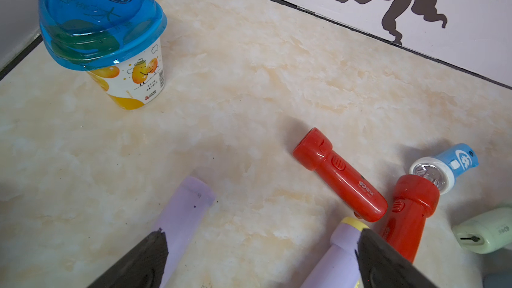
Query: Pulling the blue-lidded jar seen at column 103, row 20 to centre it in the picture: is the trailing edge its left or right side?
a. left b. right
Result: a
Query: Suppose a robot must pull the blue-lidded jar, not push it, so it lines up with the image centre. Which side of the blue-lidded jar should the gripper hold, right or left?
a. right b. left
Result: a
Query: If this photo were flipped upside down, would the blue-lidded jar appear above the red flashlight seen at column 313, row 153?
a. yes b. no
Result: b
